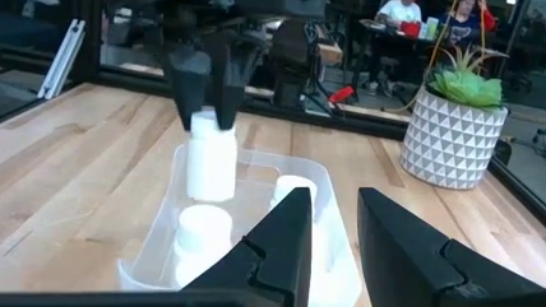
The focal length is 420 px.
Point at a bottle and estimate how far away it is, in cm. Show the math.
Pixel: (213, 145)
Opposite edges: (188, 156), (236, 156)
Span in pixels = 236 - 188 = 48 px
True span: about 3.6 cm
Depth = focal length * true span / span in pixels = 420 * 3.6 / 48 = 31.5 cm
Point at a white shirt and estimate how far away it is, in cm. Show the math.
Pixel: (401, 13)
Opposite edges: (380, 10), (420, 10)
Span in pixels = 420 - 380 = 40 px
True span: about 32.8 cm
Depth = focal length * true span / span in pixels = 420 * 32.8 / 40 = 344.4 cm
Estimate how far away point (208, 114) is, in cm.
32.2
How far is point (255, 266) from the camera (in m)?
0.065
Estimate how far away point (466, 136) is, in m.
0.579
